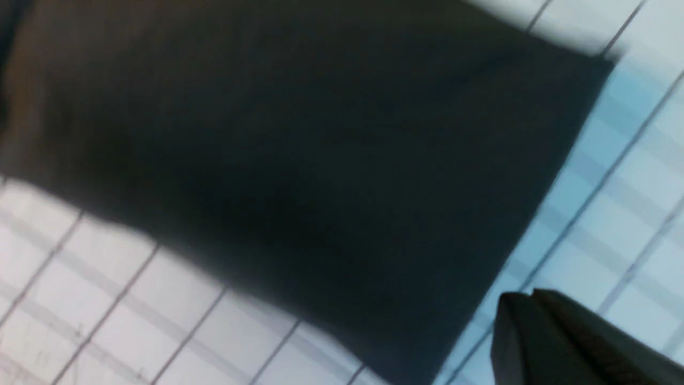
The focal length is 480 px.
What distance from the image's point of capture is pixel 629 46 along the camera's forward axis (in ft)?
0.91

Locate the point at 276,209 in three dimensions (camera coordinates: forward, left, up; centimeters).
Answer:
(28.1, 4.4, -0.5)

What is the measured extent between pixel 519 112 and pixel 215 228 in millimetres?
187

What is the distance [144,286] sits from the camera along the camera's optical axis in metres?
0.29

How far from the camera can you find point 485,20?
27.1cm

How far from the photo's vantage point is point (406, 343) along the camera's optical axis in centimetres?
28.9

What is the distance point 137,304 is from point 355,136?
16.5 centimetres

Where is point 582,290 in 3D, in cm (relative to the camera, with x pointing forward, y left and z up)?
(28.9, -13.6, -5.3)

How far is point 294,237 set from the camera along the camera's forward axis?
0.28 m

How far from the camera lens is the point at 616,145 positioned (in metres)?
0.28

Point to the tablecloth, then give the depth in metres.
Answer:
(614, 225), 0.286 metres

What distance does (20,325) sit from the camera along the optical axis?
29.3cm

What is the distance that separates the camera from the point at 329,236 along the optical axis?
0.926 feet

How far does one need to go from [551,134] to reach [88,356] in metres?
0.30

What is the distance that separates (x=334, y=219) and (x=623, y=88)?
18.2 cm
